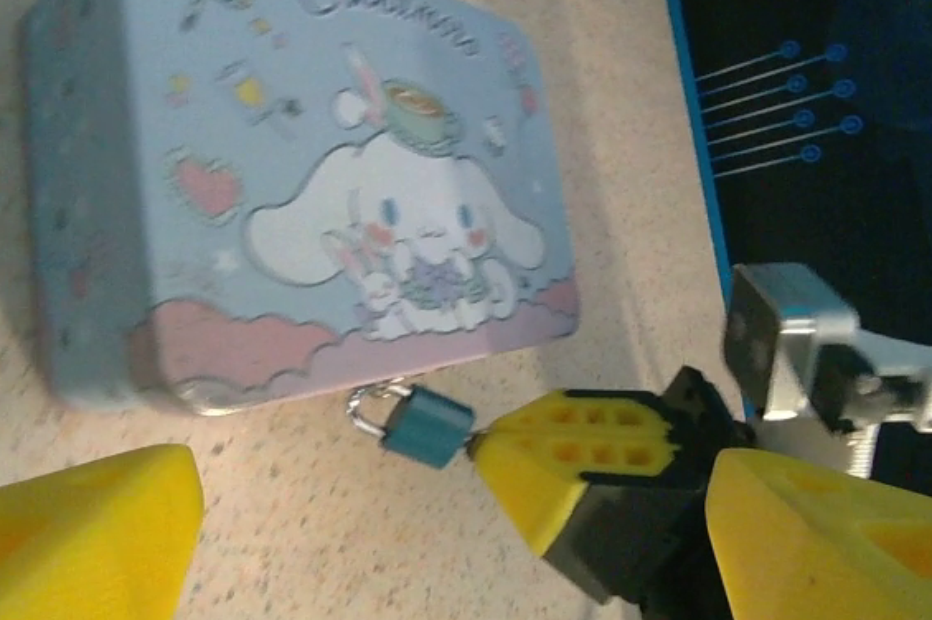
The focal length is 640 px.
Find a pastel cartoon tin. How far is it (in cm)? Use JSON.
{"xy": [294, 164], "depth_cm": 16.4}
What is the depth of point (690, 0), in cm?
72.6
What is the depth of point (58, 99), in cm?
16.6
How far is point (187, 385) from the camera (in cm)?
13.3
